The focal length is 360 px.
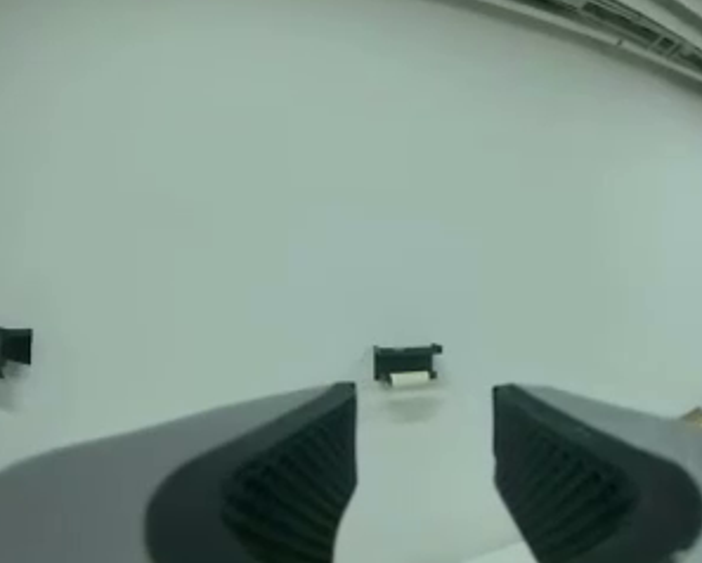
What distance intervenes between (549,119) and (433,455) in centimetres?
125.9

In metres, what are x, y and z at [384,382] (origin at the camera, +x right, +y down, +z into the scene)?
(0.082, 0.269, 0.960)

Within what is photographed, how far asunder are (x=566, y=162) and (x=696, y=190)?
3.050ft

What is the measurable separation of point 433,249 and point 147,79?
40.93 inches

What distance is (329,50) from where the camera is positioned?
1060 millimetres

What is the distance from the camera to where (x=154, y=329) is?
930 millimetres

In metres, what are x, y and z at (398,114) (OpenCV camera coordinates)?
(0.138, -0.538, 1.066)

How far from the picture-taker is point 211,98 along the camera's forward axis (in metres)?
1.001

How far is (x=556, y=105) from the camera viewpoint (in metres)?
1.152

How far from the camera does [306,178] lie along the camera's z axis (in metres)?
1.013

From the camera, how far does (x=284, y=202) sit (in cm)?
100.0

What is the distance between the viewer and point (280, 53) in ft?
3.407

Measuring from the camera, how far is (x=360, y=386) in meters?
0.975

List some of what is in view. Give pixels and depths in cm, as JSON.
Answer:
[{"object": "holder", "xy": [410, 365], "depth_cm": 94.6}]

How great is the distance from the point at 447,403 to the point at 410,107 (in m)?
0.935
